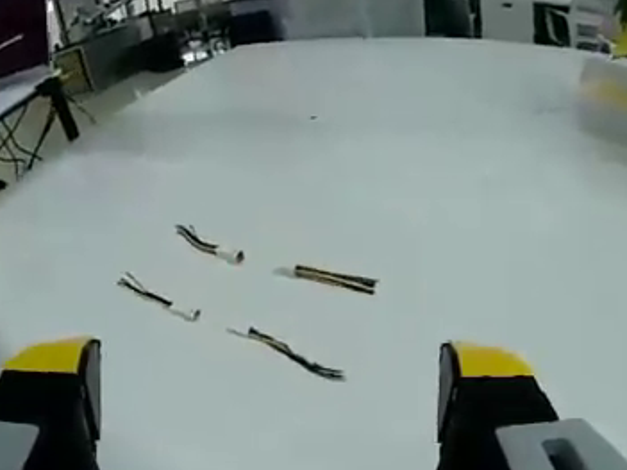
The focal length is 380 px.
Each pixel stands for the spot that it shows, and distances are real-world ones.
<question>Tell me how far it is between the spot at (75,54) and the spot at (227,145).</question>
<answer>484.4cm</answer>
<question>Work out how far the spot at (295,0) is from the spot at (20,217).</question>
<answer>102.9cm</answer>
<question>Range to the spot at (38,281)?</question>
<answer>32.1cm</answer>
